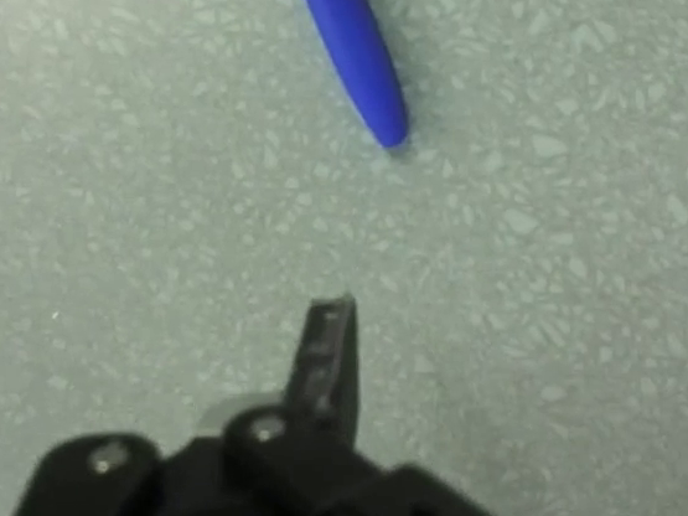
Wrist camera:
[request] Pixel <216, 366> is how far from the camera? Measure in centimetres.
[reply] ~29.3 cm
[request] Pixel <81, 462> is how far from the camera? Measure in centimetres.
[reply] ~11.0 cm
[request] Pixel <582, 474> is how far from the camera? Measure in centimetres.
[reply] ~25.6 cm
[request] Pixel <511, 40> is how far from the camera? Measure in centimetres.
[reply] ~20.5 cm
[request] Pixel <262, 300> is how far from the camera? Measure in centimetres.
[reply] ~27.2 cm
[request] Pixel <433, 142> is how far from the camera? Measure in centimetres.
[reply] ~22.6 cm
